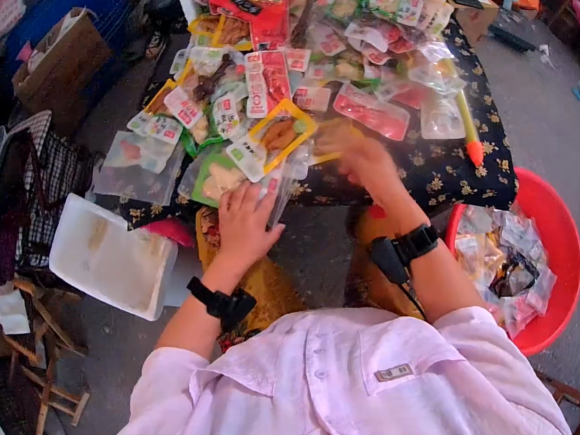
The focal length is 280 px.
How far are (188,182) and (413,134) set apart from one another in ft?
1.344

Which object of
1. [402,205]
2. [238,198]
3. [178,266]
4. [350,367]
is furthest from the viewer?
[178,266]

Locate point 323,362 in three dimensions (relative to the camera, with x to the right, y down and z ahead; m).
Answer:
(0.030, 0.152, 0.266)

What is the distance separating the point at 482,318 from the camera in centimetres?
27.1

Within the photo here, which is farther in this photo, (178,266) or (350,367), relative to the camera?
(178,266)

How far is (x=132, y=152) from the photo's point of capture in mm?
471

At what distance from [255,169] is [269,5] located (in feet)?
1.071

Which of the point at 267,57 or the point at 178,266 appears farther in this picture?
the point at 178,266

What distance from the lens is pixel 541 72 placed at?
3.588 feet

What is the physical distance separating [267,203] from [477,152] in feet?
1.276

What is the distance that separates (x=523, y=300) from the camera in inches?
27.49

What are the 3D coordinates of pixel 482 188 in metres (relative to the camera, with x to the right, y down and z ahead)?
(0.355, -0.052, 0.433)

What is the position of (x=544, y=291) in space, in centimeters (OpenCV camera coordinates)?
(91.5, 29.6, 69.2)

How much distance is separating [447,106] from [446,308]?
37.2 centimetres

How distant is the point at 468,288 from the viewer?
31.6cm

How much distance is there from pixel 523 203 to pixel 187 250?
121.7 centimetres

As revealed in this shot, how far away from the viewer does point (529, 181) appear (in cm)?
79.3

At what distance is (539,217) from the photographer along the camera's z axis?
762mm

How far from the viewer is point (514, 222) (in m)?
0.769

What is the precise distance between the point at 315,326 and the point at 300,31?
1.596ft

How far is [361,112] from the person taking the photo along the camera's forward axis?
18.25 inches

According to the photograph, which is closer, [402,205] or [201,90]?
[402,205]

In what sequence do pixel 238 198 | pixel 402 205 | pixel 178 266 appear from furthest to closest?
pixel 178 266 → pixel 238 198 → pixel 402 205
